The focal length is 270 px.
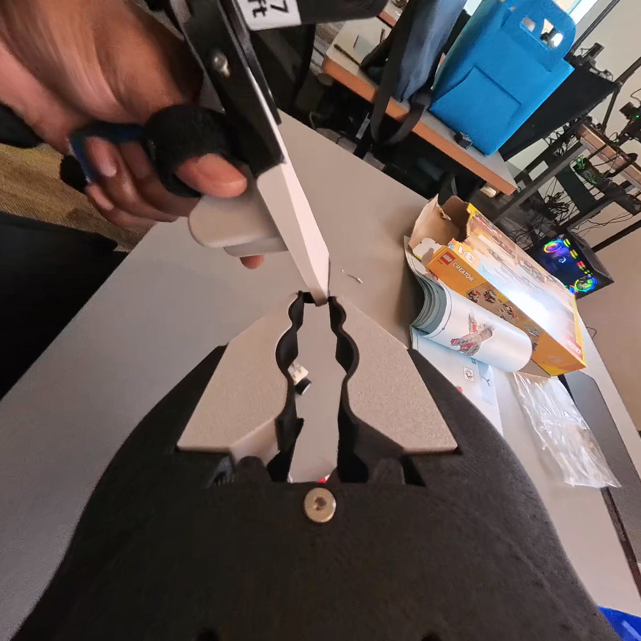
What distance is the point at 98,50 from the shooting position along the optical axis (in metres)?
0.11

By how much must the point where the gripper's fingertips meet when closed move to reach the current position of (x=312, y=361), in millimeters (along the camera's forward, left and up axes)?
(96, 6, -53)

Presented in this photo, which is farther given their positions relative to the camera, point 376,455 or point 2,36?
point 2,36

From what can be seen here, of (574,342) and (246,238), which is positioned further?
(574,342)

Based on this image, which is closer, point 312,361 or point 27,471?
point 27,471

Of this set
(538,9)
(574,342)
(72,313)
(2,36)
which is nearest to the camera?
(2,36)

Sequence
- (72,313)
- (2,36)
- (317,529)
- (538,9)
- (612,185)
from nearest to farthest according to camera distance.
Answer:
(317,529), (2,36), (72,313), (538,9), (612,185)

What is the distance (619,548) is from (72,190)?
1.65 meters

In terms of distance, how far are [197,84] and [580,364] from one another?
0.52 meters

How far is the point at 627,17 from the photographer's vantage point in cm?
290.9

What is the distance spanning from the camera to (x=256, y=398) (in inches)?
2.99

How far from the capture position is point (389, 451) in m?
0.07

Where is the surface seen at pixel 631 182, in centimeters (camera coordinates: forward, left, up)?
(202.0, -233.9, 103.7)

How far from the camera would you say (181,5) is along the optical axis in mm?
105

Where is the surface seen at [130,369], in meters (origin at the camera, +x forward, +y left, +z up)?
(0.185, 0.131, -0.034)

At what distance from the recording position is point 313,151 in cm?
43.5

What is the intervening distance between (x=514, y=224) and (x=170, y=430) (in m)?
3.62

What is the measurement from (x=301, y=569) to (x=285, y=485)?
0.043 feet

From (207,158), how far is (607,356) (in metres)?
3.13

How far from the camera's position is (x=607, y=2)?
3.38 meters

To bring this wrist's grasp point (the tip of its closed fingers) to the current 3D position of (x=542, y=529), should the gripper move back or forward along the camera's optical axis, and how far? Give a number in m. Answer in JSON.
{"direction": "back", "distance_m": 0.101}

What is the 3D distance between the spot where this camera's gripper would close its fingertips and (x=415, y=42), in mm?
924

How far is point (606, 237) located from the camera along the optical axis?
2.34m

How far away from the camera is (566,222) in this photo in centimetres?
235.8

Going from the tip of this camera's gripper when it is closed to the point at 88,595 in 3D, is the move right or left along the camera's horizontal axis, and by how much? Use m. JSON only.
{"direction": "left", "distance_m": 0.033}

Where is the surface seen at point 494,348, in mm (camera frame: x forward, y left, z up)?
(301, -194, -31)

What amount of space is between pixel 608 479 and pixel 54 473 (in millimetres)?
555
